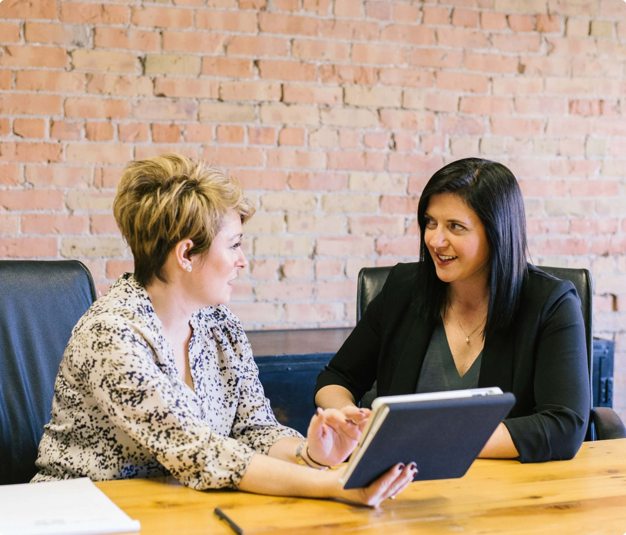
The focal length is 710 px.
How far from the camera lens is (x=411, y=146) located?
2.72m

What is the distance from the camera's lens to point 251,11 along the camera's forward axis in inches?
99.4

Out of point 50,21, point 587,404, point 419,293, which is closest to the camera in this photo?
point 587,404

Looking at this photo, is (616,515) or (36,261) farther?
(36,261)

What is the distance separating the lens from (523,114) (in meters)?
2.83

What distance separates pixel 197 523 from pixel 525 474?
0.63 m

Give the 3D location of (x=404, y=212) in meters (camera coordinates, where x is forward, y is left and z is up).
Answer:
(2.74, -0.35, 0.21)

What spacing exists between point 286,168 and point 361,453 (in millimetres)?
1708

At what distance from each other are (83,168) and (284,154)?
0.71 meters

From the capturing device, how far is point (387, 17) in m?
2.67

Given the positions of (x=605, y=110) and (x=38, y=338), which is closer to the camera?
(x=38, y=338)

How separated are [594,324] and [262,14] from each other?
1787 mm

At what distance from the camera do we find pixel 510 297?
166cm

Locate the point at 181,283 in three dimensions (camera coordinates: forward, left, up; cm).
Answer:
(137, 25, -3)

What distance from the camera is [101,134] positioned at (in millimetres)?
2438

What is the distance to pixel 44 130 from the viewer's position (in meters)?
2.39

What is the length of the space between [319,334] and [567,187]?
1.20m

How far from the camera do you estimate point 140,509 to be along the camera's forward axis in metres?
1.10

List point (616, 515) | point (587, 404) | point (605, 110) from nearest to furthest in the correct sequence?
1. point (616, 515)
2. point (587, 404)
3. point (605, 110)

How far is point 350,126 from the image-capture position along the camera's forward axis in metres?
2.66

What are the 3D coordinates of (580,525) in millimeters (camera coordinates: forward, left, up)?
(1092, -413, -398)

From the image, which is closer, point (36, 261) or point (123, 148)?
point (36, 261)

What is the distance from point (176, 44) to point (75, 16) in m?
0.34
